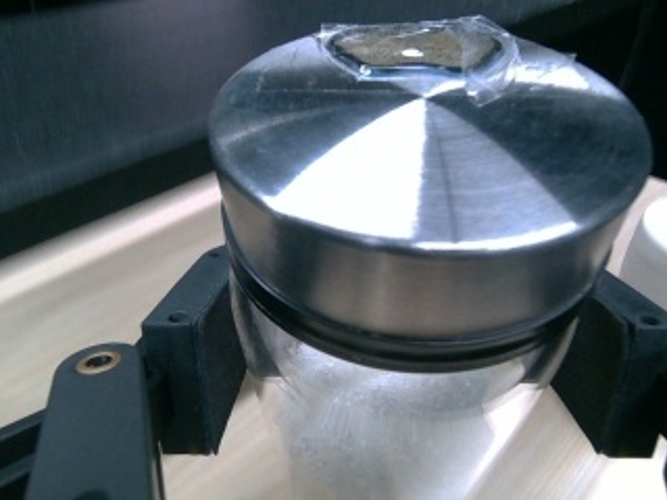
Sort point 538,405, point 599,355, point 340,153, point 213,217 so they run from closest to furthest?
point 340,153, point 599,355, point 538,405, point 213,217

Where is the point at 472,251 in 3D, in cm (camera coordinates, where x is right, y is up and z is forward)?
(1.4, 0.0, 4.7)

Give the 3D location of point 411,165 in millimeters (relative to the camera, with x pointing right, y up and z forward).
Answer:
(9, 10, 53)

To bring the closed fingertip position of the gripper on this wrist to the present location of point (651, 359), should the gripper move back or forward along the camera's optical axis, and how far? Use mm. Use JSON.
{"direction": "back", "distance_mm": 44}

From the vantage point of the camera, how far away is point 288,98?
64 mm

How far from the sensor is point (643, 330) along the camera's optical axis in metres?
0.068

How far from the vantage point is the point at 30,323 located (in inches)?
14.48

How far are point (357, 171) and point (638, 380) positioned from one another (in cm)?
5.8

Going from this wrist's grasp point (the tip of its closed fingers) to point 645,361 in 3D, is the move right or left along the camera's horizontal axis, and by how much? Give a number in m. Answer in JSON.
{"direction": "right", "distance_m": 0.035}

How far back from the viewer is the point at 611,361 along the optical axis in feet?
0.240

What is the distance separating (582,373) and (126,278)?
39.5 cm

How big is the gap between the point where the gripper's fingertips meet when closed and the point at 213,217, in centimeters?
38.2

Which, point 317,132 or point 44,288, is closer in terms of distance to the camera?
point 317,132

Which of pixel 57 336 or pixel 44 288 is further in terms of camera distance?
pixel 44 288

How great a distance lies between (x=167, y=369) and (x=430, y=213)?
51mm

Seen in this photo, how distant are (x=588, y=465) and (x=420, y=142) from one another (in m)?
0.274

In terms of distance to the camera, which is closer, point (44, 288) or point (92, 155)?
point (44, 288)

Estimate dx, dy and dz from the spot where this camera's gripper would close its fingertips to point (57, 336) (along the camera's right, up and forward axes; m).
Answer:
(-0.227, -0.059, 0.242)

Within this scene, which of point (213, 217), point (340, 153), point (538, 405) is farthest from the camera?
point (213, 217)

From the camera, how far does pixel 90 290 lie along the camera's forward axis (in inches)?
15.51

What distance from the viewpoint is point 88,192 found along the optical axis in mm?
473

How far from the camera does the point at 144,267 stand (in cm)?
41.4

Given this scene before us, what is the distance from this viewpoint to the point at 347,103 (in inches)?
2.45

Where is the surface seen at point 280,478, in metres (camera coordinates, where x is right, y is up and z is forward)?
(-0.030, -0.130, 0.258)

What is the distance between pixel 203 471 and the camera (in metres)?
0.265

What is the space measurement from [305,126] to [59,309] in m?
0.394
